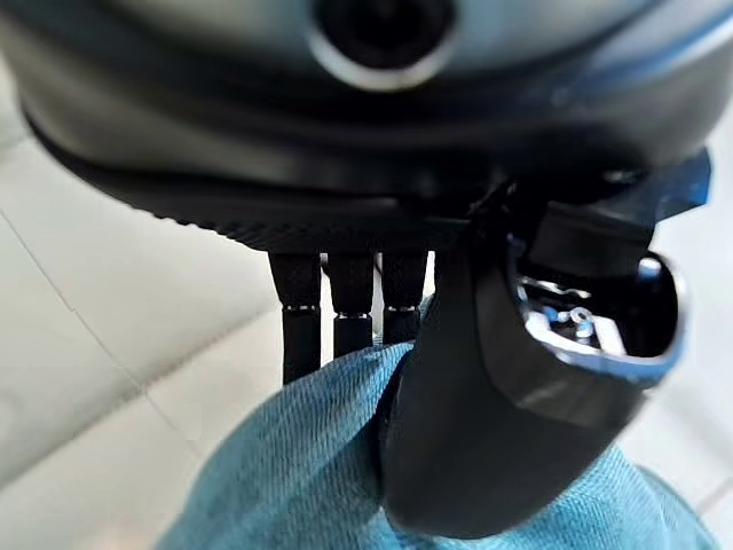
- How far off is the point at x=637, y=284 from whoever took this picture, in cm?
- That's 6.6 cm.
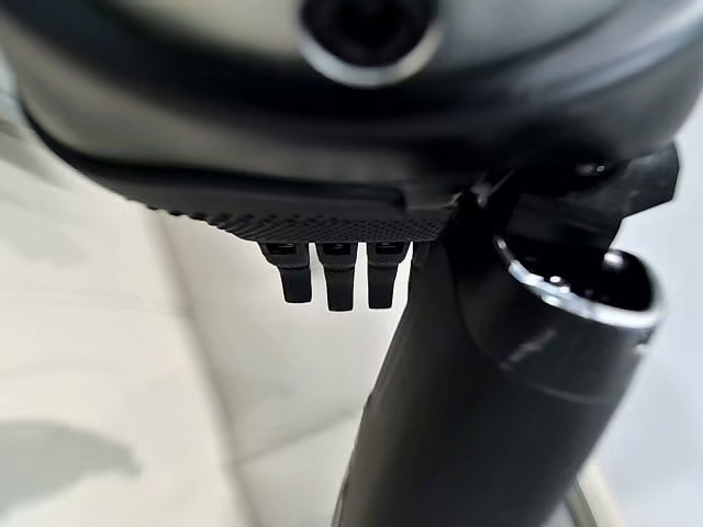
- How far off is the point at x=235, y=176 from whoever took this picture, in cm?
- That's 6.0 cm.
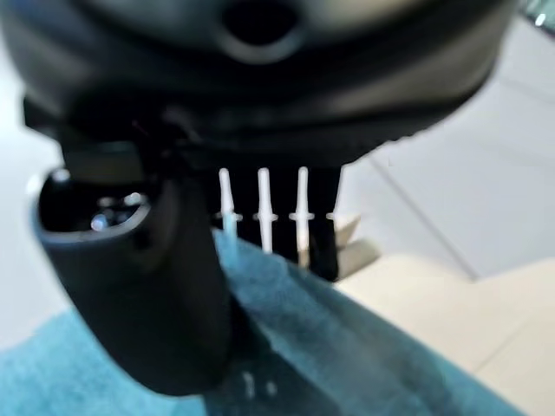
- How far off is the point at x=141, y=303 from whoever took this picture, in cm?
- That's 6.0 cm.
